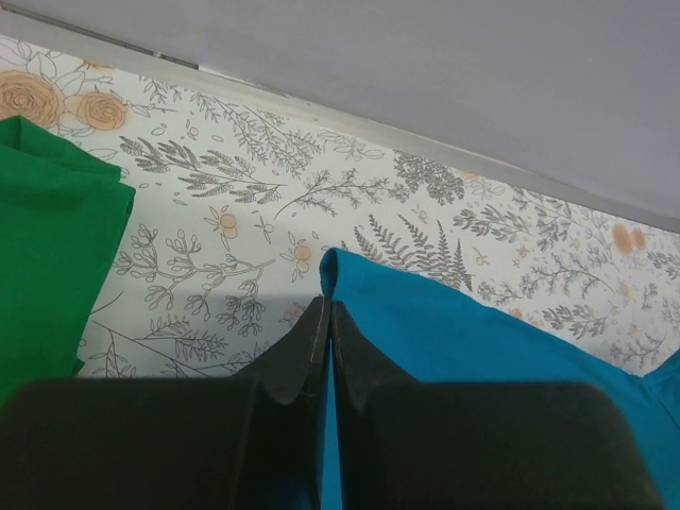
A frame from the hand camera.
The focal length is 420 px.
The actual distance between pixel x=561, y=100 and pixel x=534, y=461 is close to 15.8 inches.
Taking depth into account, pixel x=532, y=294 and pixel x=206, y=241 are 12.5 inches apart.
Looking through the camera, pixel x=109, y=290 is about 9.5 inches away.
